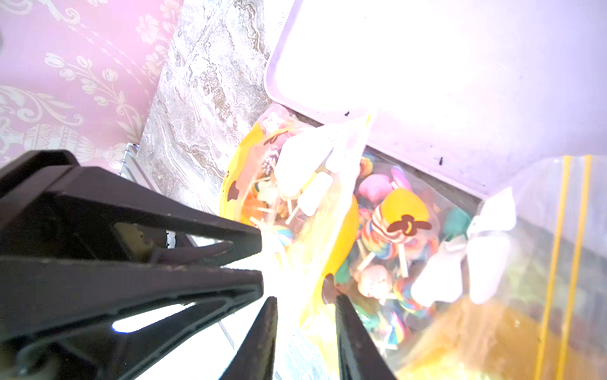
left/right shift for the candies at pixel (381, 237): Right: 4.9 cm
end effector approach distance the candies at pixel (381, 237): 4.7 cm
